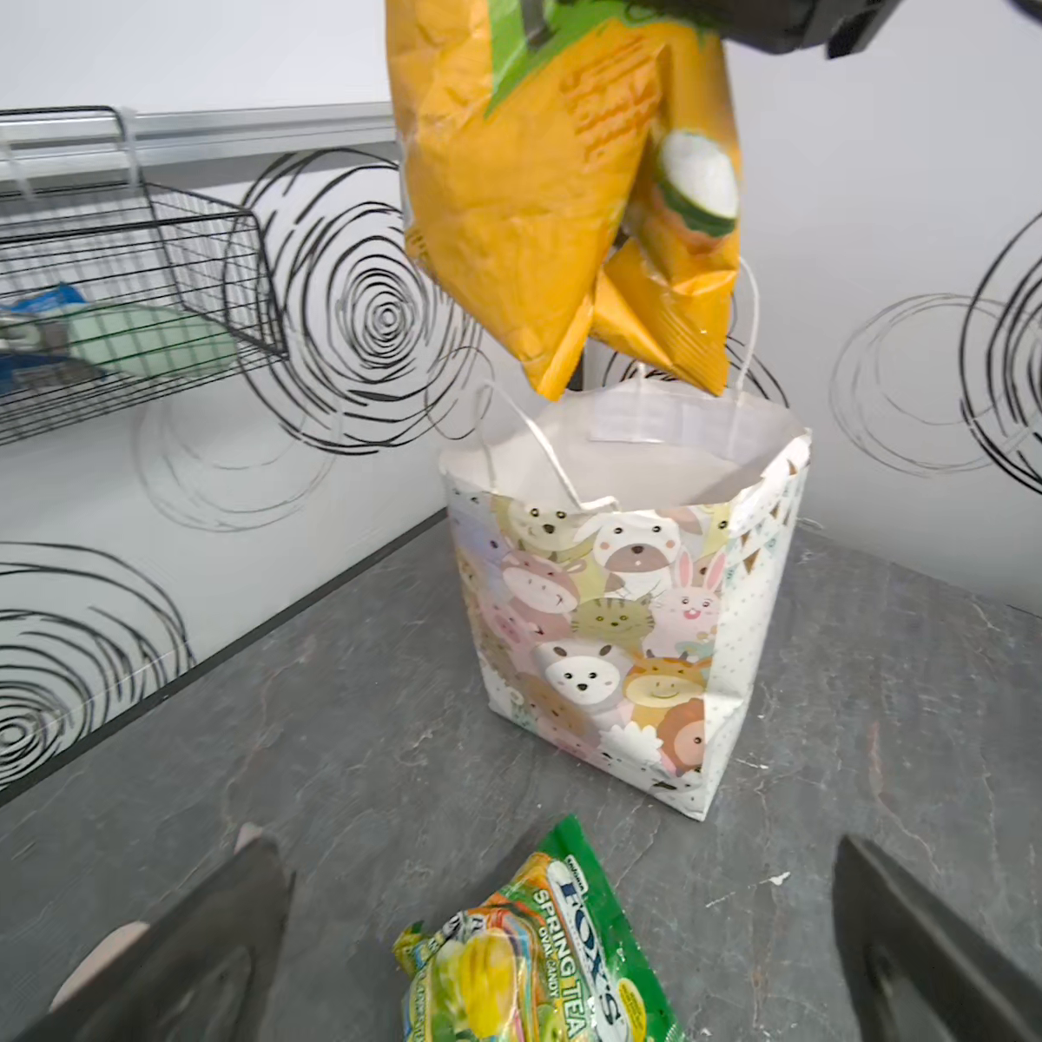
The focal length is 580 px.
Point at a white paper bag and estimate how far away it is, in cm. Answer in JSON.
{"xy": [622, 515], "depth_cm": 32.7}
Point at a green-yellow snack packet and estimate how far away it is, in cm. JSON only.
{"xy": [535, 967], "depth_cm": 33.0}
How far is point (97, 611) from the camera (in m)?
0.531
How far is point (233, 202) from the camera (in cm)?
50.7
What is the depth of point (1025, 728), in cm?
51.3
